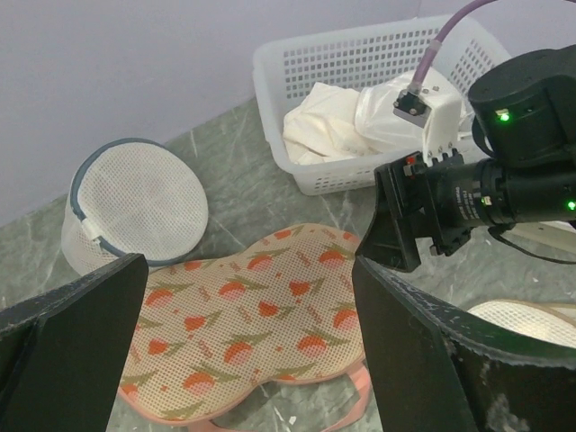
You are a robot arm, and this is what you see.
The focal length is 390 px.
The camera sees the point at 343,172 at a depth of 19.2 inches.
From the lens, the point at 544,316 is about 16.6 inches away.
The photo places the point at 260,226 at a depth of 21.1 inches.
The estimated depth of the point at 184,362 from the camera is 15.1 inches.
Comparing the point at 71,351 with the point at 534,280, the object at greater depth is the point at 534,280.
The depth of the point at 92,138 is 21.8 inches.
